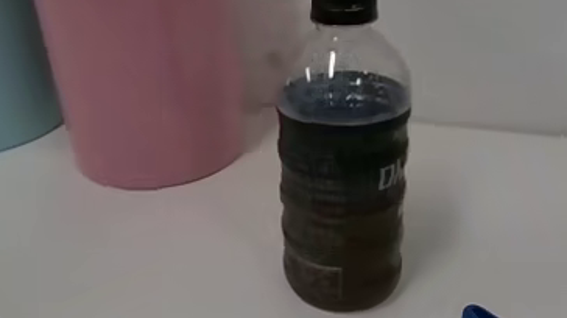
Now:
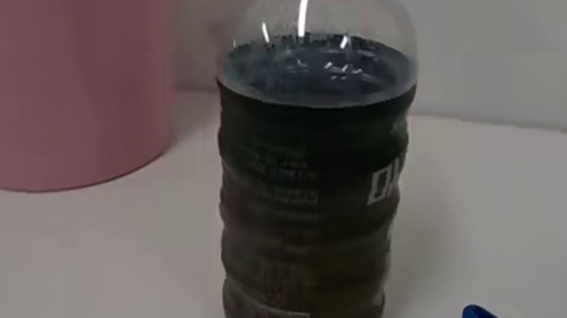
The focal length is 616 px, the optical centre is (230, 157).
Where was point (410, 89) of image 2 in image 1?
[406, 111]
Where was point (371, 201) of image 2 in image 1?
[381, 188]
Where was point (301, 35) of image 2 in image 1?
[330, 75]
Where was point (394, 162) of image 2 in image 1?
[396, 161]
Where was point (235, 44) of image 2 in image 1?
[288, 82]
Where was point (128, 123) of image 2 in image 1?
[207, 135]
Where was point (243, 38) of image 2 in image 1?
[293, 77]
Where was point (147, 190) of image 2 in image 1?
[223, 187]
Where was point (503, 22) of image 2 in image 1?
[513, 47]
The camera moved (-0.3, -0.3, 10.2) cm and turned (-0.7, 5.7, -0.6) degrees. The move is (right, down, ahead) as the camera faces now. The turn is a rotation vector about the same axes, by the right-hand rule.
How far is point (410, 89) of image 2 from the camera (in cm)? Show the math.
Match in image 1: (406, 111)
Lens distortion: small
Corrected for the turn = (406, 111) rotated by (0.7, -5.7, 0.6) degrees = (342, 106)
Parallax in x = 342 - 410 = -68 px
Pixels from centre = 342 - 230 = 112 px
Depth = (focal length * move right - pixels from centre * move ahead) / parallax = (616 * (-0.3) - 112 * 10.2) / (-68) = (-184.8 - 1142.4) / (-68) = -1327.2 / (-68) = 19.5 cm
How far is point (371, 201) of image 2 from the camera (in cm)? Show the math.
Match in image 1: (381, 188)
Lens distortion: small
Corrected for the turn = (381, 188) rotated by (0.7, -5.7, 0.6) degrees = (317, 181)
Parallax in x = 317 - 371 = -54 px
Pixels from centre = 317 - 230 = 87 px
Depth = (focal length * move right - pixels from centre * move ahead) / parallax = (616 * (-0.3) - 87 * 10.2) / (-54) = (-184.8 - 887.4) / (-54) = -1072.2 / (-54) = 19.9 cm
